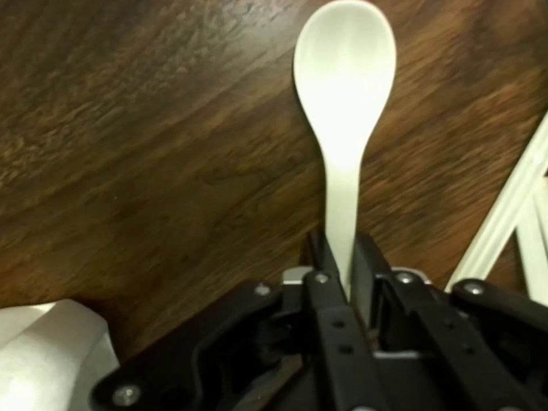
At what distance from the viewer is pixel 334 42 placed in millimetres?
155

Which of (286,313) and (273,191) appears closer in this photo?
(286,313)

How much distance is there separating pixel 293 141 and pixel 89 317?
107 millimetres

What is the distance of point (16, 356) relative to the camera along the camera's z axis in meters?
0.109

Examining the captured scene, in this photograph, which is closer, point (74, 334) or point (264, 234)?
point (74, 334)

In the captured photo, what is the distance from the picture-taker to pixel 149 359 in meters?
0.092

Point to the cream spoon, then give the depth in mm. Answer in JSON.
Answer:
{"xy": [346, 74], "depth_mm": 158}

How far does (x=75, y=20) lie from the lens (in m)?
0.151

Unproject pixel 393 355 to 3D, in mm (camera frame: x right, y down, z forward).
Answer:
(28, 35, 97)

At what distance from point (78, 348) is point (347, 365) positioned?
8.9 cm

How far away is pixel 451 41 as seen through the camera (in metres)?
0.159

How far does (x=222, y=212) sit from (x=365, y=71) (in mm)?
78

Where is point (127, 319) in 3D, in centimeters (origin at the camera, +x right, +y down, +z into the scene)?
(-6.6, 5.1, 18.5)

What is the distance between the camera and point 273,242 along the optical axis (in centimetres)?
17.8

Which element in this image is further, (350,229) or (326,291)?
(350,229)

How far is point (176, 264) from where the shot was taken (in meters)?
0.179

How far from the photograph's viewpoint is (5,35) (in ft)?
0.496

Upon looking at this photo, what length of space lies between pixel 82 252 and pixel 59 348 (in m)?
0.063
